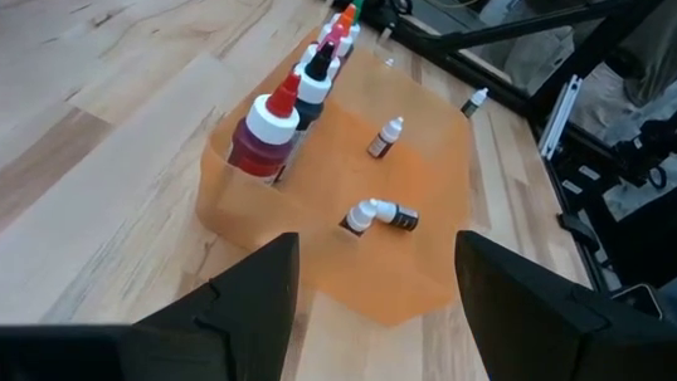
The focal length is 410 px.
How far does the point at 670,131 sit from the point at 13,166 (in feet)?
3.047

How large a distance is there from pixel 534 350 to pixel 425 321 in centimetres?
25.5

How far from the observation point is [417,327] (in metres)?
0.304

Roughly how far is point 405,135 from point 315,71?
218 mm

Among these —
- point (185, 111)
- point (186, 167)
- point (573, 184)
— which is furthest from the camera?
point (573, 184)

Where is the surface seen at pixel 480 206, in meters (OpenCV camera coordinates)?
(0.161, 0.019, 0.463)

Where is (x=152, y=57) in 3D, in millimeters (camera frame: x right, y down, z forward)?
(-166, -119, 362)

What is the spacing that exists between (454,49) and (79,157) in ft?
2.021

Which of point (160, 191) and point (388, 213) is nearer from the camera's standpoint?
point (160, 191)

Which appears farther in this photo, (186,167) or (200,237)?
(186,167)

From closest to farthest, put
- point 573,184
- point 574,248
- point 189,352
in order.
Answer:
point 189,352 < point 574,248 < point 573,184

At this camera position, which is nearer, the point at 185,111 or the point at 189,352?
the point at 189,352

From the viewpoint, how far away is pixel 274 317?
83mm

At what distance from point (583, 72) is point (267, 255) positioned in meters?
0.761

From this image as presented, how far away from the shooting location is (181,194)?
28.1 cm

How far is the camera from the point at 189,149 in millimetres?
313

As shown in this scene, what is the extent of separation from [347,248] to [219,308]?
0.181m

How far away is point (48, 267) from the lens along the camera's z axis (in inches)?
8.36

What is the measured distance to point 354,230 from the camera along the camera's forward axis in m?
0.304

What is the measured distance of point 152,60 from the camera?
35.8 centimetres

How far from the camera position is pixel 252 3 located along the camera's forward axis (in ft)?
1.744

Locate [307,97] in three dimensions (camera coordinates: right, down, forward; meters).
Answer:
(-0.020, -0.062, 0.270)

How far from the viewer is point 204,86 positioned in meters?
0.371
